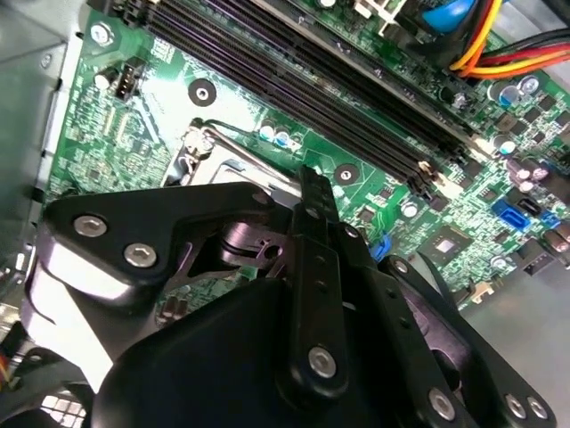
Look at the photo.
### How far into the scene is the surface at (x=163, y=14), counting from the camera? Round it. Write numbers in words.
Thirteen centimetres.

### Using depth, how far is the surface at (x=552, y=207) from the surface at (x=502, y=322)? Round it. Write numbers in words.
Eight centimetres.

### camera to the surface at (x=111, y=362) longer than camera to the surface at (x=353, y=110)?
No.

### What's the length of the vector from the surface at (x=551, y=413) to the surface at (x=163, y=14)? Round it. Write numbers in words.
Seventeen centimetres.

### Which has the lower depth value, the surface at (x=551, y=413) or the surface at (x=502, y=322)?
The surface at (x=551, y=413).

